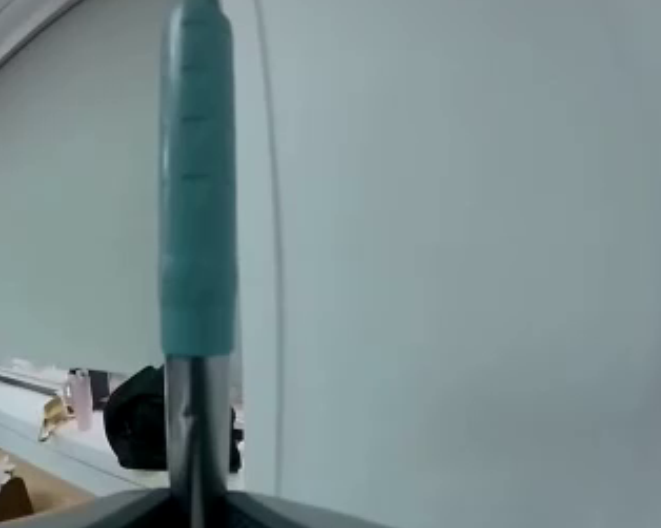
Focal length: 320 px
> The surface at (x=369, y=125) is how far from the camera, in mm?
746mm
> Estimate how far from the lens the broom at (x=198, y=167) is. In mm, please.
83mm
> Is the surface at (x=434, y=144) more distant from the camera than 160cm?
no
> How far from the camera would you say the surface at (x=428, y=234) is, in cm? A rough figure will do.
72cm
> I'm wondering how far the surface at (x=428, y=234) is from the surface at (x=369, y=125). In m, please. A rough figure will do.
0.27m
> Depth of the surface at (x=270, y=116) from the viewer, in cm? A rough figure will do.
77cm
